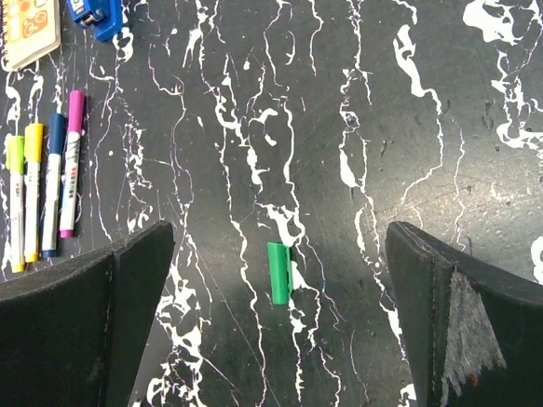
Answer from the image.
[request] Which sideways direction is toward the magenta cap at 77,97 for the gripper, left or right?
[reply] Left
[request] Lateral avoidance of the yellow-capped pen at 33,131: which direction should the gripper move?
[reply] Right
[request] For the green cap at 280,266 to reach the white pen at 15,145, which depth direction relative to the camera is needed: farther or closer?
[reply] Farther
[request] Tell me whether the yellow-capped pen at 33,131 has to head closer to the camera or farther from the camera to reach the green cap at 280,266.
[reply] Closer
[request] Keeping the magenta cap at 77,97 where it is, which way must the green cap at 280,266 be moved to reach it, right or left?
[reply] Left
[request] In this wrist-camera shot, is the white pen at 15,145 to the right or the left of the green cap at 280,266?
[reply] Left
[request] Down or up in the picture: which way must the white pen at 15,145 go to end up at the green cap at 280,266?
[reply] Down
